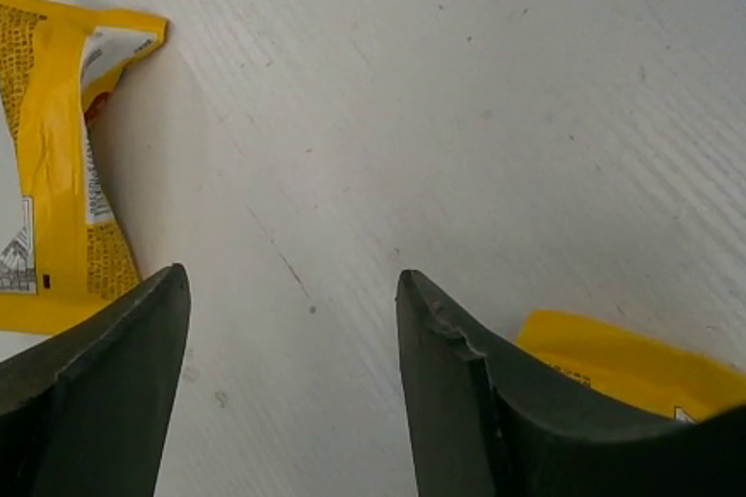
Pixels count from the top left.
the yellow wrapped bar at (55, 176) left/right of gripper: Left.
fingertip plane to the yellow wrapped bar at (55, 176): 6.4 centimetres.
